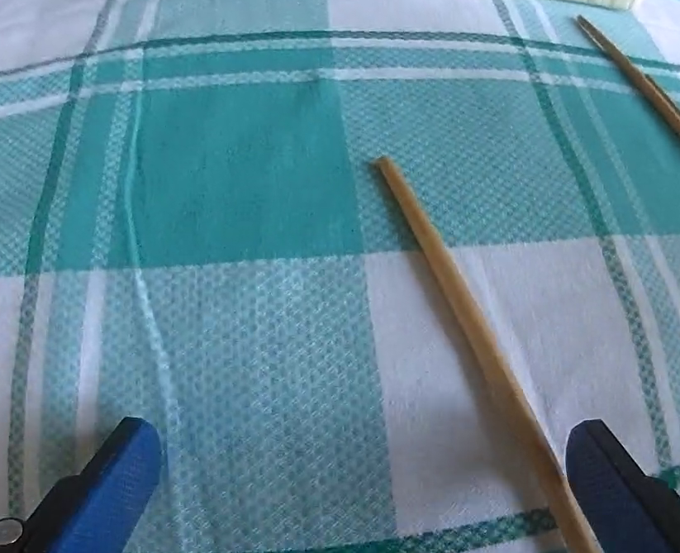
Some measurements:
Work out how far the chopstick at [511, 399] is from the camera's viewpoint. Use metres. 0.123 metres
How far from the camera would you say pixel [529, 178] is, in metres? 0.155 metres
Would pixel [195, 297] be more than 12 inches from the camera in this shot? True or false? false
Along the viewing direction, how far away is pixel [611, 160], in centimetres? 16.4 centimetres
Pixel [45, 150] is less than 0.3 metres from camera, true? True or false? true
